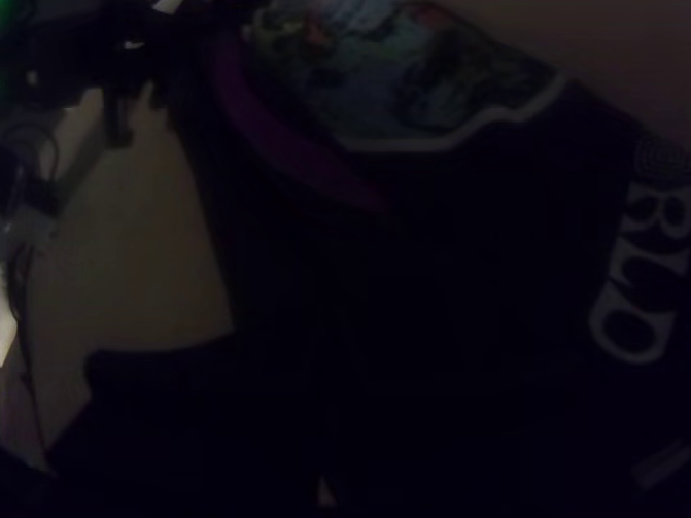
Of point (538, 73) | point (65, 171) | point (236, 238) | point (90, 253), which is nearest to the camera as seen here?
point (538, 73)

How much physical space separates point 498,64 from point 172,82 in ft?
0.709

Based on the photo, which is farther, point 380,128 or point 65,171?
point 65,171

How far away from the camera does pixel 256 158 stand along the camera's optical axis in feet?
0.586

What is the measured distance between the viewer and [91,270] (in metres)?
0.250

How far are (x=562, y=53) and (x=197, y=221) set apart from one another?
236 mm

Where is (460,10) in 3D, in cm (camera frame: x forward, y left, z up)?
(17.6, -7.6, 15.5)

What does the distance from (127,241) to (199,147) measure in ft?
0.328

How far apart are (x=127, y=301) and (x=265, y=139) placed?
0.502 ft

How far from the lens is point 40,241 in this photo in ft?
1.024

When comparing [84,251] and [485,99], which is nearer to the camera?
[485,99]

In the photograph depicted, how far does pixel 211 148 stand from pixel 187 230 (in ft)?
0.176

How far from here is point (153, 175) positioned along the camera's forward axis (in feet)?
0.806

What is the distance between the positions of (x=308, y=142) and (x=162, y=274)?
129 millimetres

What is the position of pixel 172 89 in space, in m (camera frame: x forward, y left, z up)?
(0.211, 0.125, 0.119)

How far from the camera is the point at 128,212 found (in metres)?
0.246

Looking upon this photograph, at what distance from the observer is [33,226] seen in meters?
0.297

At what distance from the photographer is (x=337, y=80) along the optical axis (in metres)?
0.169

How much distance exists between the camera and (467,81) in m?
0.141

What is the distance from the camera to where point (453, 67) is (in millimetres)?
149

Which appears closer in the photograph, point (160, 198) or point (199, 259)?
point (199, 259)

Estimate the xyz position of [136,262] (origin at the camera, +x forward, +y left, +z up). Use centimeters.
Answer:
(22.4, 15.0, -0.6)

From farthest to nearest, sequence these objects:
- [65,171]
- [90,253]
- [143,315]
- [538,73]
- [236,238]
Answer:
1. [65,171]
2. [90,253]
3. [143,315]
4. [236,238]
5. [538,73]
